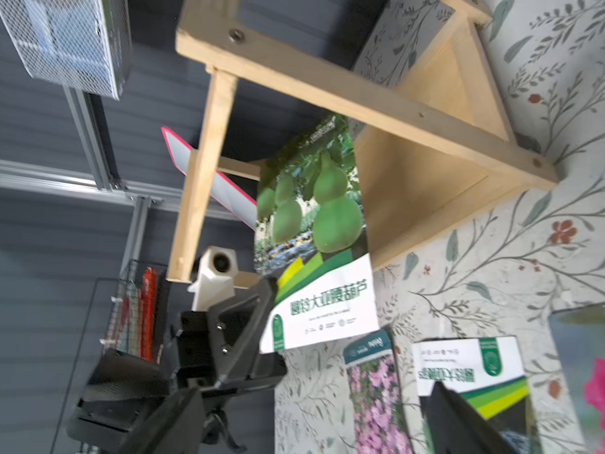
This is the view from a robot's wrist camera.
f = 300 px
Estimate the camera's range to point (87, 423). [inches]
11.6 in
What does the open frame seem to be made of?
It seems to be made of light-coloured wood.
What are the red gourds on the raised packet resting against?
The gourds pictured on that packet are green, not red.
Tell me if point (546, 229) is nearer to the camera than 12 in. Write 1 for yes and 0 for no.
1
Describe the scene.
A black robotic gripper is at a printed packet showing green gourds, beside a light wooden frame. More packets lie on a surface covered in a floral pattern, including one with pink flowers. Grey ridged panels and metal framing are visible on the left.
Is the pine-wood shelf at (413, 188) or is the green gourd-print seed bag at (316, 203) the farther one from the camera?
The pine-wood shelf
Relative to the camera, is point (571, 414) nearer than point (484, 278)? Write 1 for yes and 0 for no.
1
